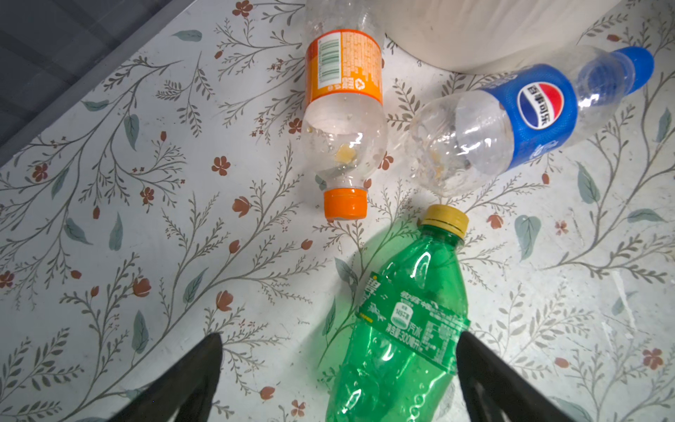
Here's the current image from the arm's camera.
Tell me, which is farther from the gripper's fingertips: the orange cap at (345,201) or the orange-label bottle at (343,57)?

the orange-label bottle

relative to the green bottle at (399,365), is the orange-label bottle at (343,57) down or up in the photo

up

How should the gripper move sideways to get away from the green bottle at (399,365): to the left or to the right?

left

After the gripper moves 70mm in its pointing direction, are the fingertips short of the point level with the green bottle at (399,365)? (yes/no)

no

